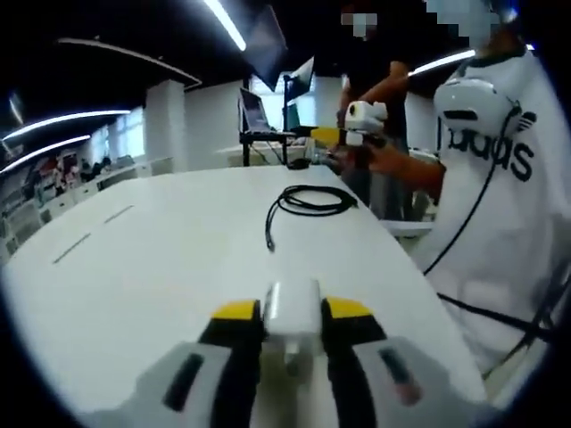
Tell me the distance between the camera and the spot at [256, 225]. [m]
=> 0.278
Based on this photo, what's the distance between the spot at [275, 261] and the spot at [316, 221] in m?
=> 0.111
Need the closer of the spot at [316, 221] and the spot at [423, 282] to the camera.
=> spot at [423, 282]
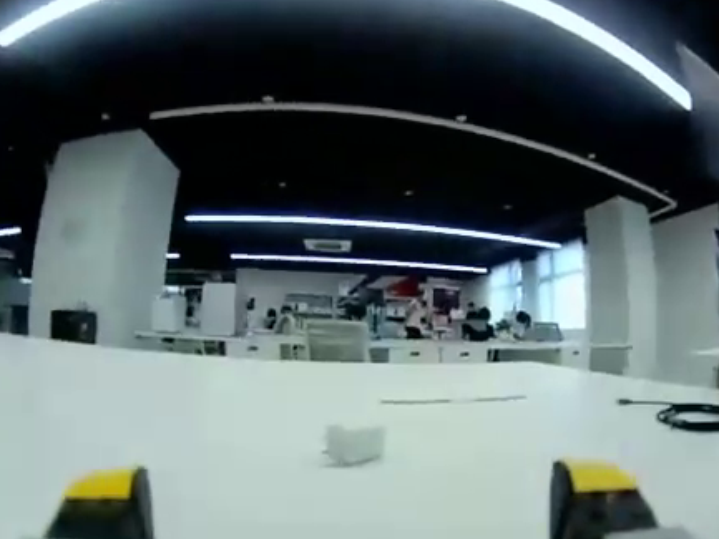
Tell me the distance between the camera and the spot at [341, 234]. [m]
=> 5.340
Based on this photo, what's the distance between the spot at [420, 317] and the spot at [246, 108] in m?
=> 4.090
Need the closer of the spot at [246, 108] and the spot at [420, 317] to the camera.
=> spot at [246, 108]
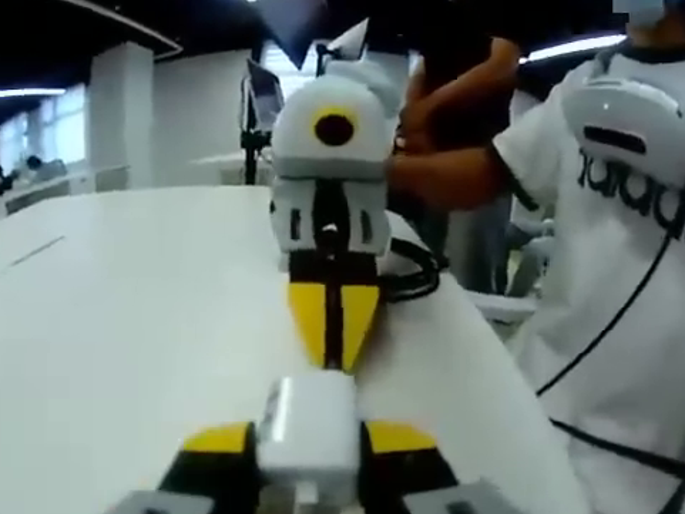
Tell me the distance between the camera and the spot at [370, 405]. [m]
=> 0.144
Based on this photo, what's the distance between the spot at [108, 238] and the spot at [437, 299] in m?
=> 0.439
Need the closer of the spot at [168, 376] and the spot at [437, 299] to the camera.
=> spot at [168, 376]
